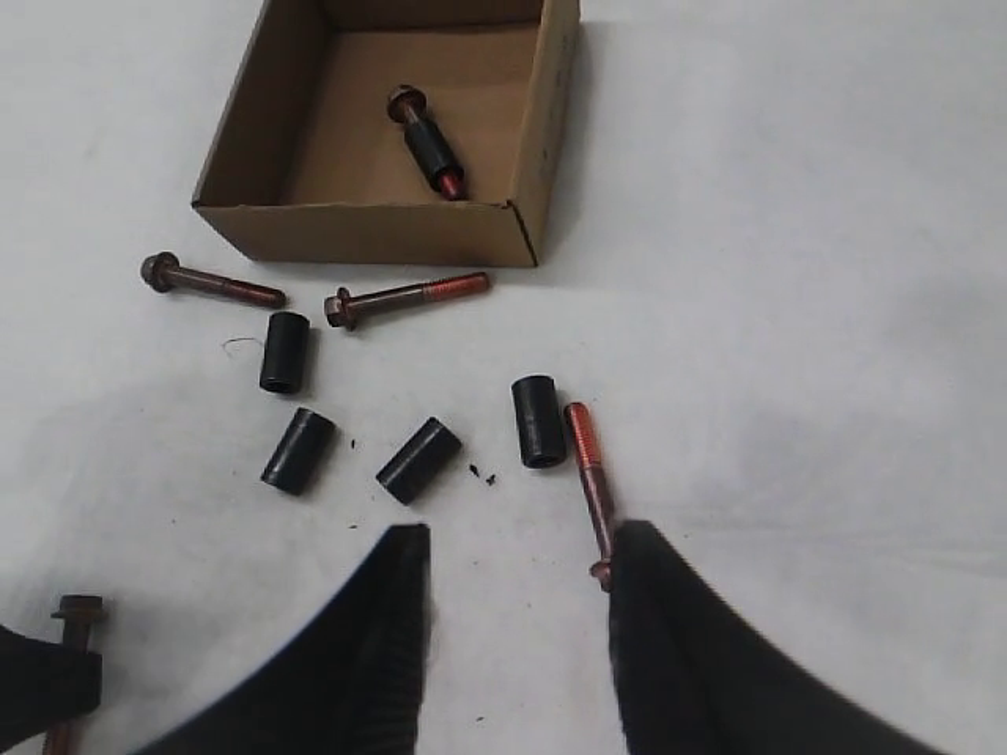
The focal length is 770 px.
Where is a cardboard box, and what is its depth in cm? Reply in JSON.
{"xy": [312, 180], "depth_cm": 39.3}
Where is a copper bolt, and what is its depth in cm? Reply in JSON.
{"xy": [578, 417], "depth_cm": 30.6}
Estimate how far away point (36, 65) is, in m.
0.477
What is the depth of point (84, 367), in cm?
37.8
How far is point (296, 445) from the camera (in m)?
0.321
